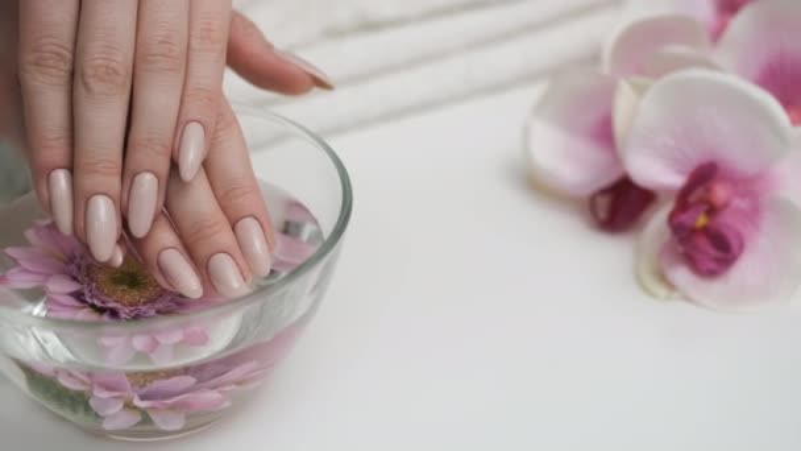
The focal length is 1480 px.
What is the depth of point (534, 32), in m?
0.525
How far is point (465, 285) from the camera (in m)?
0.434
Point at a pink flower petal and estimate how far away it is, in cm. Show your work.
Pixel: (704, 129)
Edge pixels: (626, 141), (787, 118)
Size in the image = √((787 − 626)² + (141 − 118)²) = 163 px
Actual size ≈ 4.7 cm
Depth = focal length × actual size / size in the image = 1480 × 4.7 / 163 = 42.7 cm
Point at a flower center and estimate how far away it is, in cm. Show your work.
Pixel: (706, 223)
Edge pixels: (700, 166), (712, 276)
Size in the image = √((712 − 700)² + (276 − 166)²) = 111 px
Actual size ≈ 3.1 cm
Depth = focal length × actual size / size in the image = 1480 × 3.1 / 111 = 41.3 cm
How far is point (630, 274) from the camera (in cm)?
43.9
